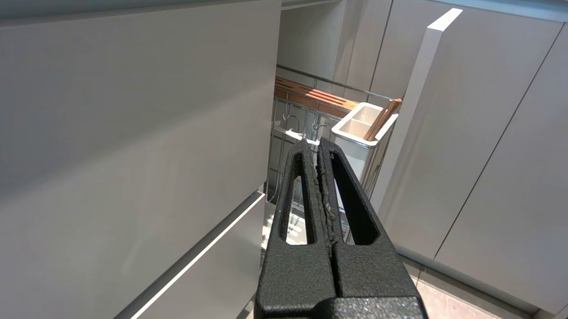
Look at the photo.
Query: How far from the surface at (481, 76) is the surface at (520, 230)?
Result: 40 cm
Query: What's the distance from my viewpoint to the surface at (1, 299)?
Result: 24 cm
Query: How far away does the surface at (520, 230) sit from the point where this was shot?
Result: 76 cm
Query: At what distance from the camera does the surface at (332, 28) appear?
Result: 70 cm
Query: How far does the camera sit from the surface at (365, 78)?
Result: 79 cm
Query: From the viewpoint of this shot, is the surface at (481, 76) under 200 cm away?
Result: Yes
